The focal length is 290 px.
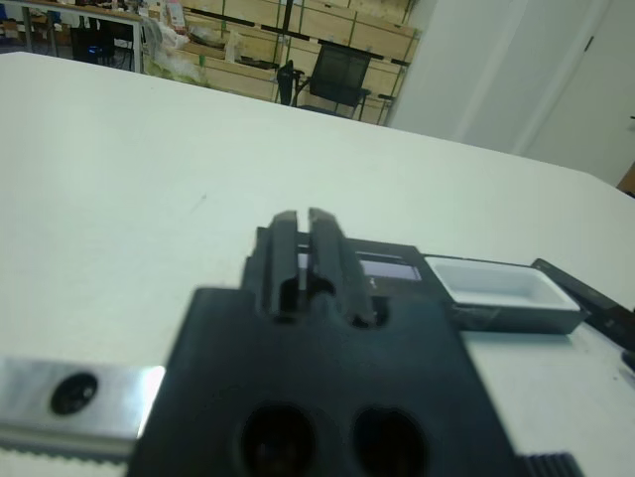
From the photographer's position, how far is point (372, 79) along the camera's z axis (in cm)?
269.2

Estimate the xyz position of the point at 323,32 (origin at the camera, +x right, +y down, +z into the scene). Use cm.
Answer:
(20.5, -179.1, 252.1)

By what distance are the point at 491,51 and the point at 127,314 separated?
3084mm

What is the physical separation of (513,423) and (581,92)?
3284 millimetres

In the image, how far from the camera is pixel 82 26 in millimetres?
2976

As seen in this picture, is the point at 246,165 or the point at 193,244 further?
the point at 246,165

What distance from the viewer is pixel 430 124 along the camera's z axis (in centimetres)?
259.1

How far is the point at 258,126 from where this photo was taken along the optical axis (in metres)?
0.468

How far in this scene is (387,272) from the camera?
6.48 inches

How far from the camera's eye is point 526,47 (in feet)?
7.346

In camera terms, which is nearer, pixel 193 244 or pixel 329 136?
pixel 193 244

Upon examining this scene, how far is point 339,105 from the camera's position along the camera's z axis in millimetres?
2629

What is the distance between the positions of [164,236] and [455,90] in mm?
2930

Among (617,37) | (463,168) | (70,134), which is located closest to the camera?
(70,134)

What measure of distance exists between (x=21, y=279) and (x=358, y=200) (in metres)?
0.267

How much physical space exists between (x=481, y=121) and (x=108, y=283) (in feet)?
10.048

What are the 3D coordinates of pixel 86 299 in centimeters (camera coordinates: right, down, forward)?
(-10.4, 2.9, 14.2)

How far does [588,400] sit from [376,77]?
303.8cm

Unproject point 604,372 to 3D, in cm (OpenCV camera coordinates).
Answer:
(18.7, 8.1, 17.2)

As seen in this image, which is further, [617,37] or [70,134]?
[617,37]

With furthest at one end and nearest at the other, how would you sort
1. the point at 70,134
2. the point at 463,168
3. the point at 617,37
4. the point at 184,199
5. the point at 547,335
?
the point at 617,37
the point at 463,168
the point at 70,134
the point at 184,199
the point at 547,335

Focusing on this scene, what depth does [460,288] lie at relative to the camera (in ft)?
0.653

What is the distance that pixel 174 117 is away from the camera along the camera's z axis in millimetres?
418
